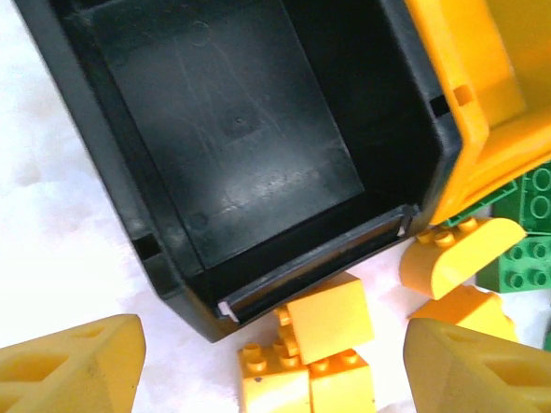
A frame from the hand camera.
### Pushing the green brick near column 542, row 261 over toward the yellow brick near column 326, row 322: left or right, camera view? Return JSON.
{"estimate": "left"}

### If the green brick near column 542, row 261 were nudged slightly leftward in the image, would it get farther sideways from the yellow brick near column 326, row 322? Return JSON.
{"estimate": "no"}

